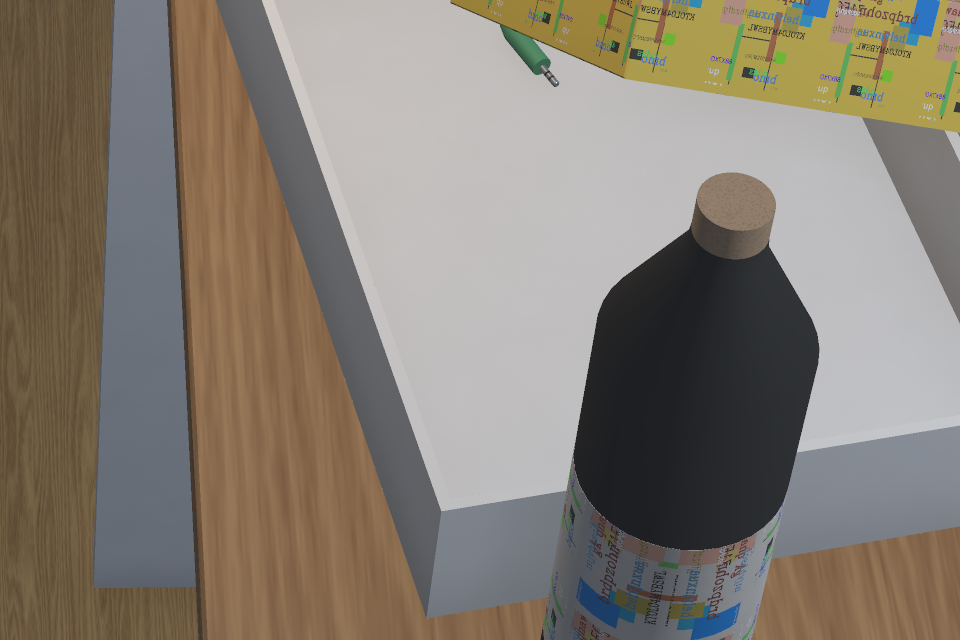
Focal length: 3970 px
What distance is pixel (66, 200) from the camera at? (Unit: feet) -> 10.4 feet
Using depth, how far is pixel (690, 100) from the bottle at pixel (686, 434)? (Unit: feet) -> 1.5 feet
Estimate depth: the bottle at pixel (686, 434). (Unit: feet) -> 5.0 feet
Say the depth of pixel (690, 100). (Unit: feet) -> 6.4 feet
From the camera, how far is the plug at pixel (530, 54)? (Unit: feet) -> 6.4 feet
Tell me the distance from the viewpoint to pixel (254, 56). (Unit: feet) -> 6.3 feet
